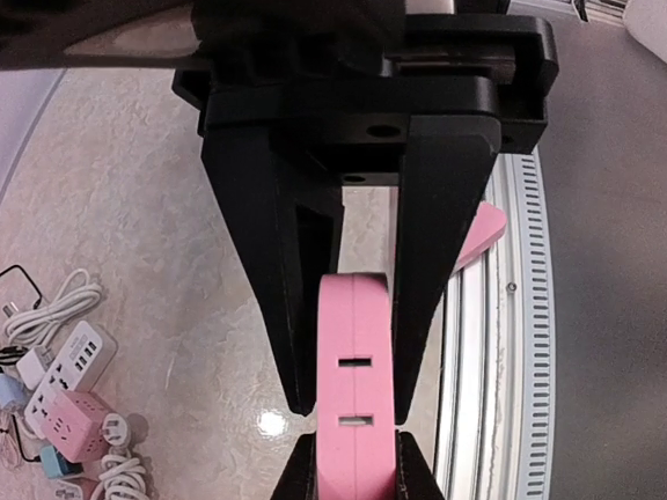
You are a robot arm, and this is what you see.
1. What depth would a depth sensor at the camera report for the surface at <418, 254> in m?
0.09
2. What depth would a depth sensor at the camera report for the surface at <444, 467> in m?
0.36
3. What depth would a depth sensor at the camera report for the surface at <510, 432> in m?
0.37
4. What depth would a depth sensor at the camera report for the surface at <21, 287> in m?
0.47
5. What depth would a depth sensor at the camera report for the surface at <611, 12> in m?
0.61
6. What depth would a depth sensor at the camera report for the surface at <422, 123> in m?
0.08
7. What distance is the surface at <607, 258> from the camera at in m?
0.43
